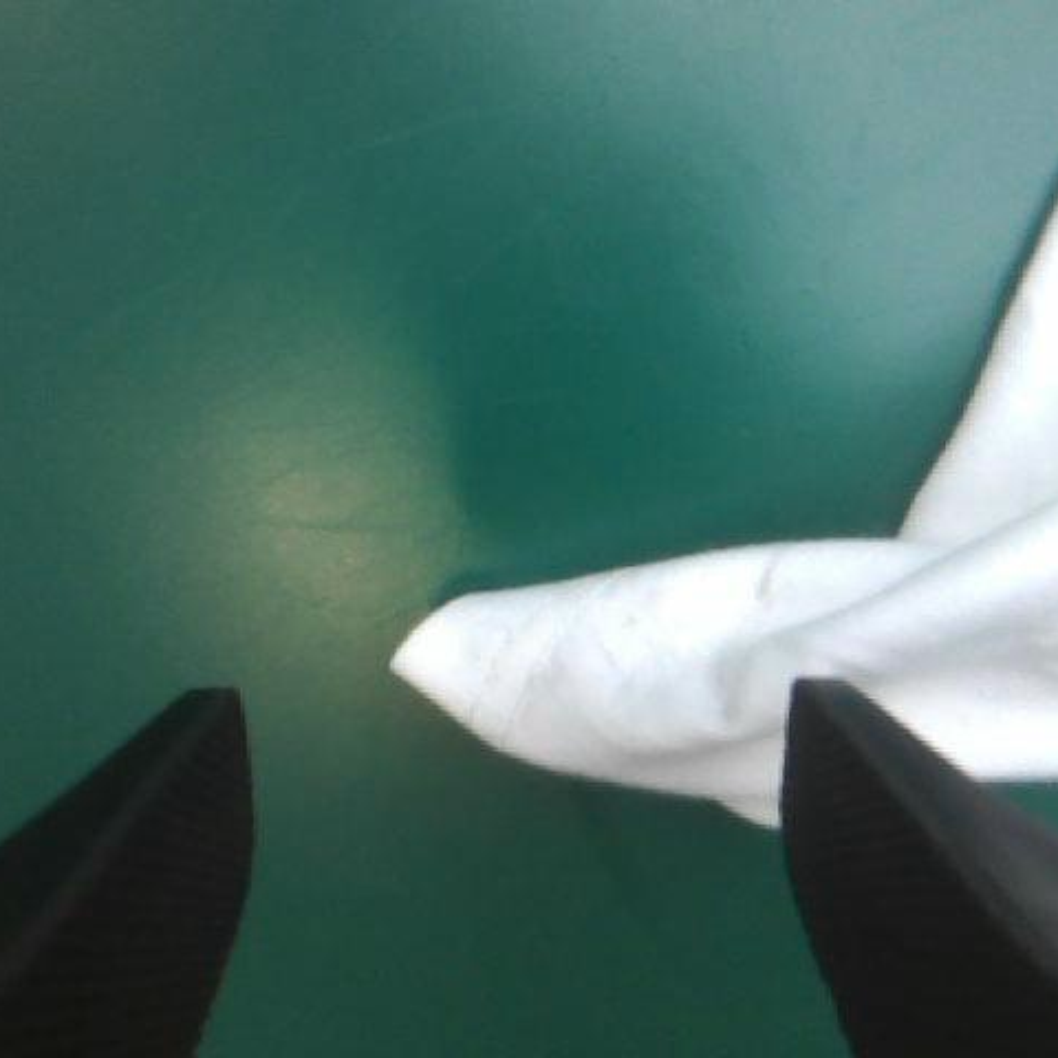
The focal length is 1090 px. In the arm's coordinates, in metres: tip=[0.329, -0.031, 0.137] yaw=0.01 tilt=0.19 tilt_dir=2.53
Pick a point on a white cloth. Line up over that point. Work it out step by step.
White cloth: pixel (1037, 622)
Going straight down, the gripper lands at: (564, 602)
Error right in the image: about 0.065 m
Error up in the image: about 0.001 m
Image right, in the arm's axes = (cos(yaw), sin(yaw)) = (cos(0.01), sin(0.01)) = (1.000, 0.010)
Image up, in the arm's axes = (-sin(yaw), cos(yaw)) = (-0.010, 1.000)
Move = error right * image right + error up * image up = 0.065 * (1.000, 0.010) + 0.001 * (-0.010, 1.000) = (0.065, 0.002) m
Goal = tip + move = (0.329, -0.031) + (0.065, 0.002) = (0.394, -0.029) m
Length of the move = sqrt(0.065^2 + 0.002^2) = 0.065 m
Lined up before the move (within 0.02 m)? 0.065 >= 0.02, so no
